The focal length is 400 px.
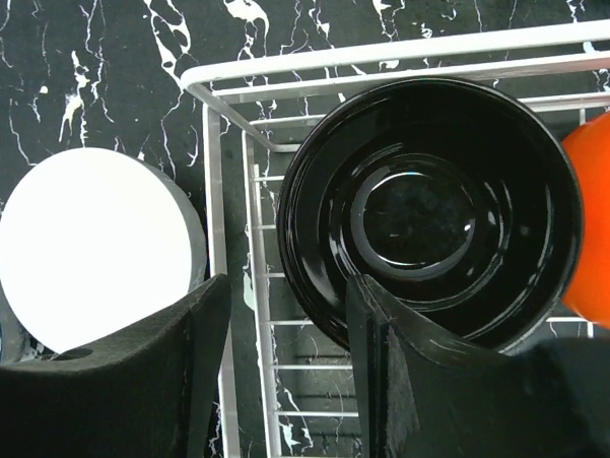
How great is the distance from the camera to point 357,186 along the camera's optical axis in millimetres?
181

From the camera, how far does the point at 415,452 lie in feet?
0.23

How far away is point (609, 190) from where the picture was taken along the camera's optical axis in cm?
16.0

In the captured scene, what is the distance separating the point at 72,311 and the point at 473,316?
8.14 inches

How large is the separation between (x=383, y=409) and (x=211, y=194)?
0.10 m

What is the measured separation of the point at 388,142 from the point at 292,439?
0.21 metres

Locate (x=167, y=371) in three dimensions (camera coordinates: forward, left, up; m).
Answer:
(0.080, 0.028, -0.029)

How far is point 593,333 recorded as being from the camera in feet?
0.77

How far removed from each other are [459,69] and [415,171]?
0.05 meters

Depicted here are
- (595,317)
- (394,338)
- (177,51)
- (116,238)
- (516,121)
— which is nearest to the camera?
(394,338)

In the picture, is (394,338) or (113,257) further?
(113,257)

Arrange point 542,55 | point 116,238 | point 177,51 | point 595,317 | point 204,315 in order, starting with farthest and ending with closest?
1. point 177,51
2. point 542,55
3. point 116,238
4. point 595,317
5. point 204,315

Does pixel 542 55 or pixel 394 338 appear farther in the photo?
pixel 542 55

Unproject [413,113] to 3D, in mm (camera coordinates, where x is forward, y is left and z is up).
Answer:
(157, -43, 45)

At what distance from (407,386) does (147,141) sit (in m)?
0.26

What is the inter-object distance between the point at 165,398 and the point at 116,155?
16.7cm

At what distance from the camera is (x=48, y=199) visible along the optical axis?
21.9 cm

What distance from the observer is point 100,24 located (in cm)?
28.1

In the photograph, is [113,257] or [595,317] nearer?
[595,317]

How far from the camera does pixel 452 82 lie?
14.2 cm

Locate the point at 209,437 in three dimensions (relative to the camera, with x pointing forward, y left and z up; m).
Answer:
(0.277, 0.067, -0.147)

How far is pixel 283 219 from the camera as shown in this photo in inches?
6.17

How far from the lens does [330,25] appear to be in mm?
256
